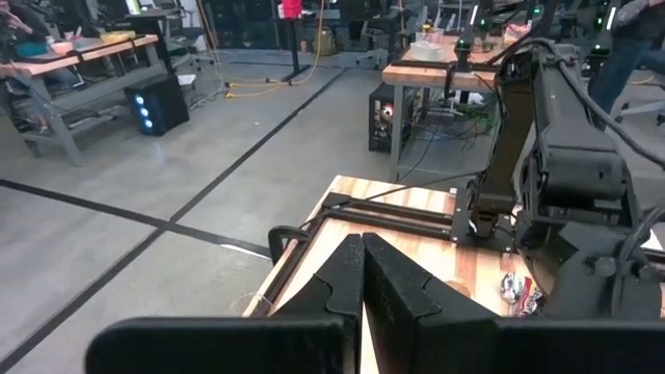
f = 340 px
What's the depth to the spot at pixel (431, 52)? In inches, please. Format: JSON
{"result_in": 80.0}
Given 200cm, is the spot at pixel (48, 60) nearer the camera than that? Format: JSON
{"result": false}
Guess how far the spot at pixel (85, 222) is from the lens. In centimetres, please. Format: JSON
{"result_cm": 239.6}
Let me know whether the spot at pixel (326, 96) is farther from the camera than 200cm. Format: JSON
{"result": true}
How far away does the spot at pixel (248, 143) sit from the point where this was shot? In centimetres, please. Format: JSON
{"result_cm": 329.9}
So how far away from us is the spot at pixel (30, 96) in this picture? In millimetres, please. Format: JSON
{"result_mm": 2787}
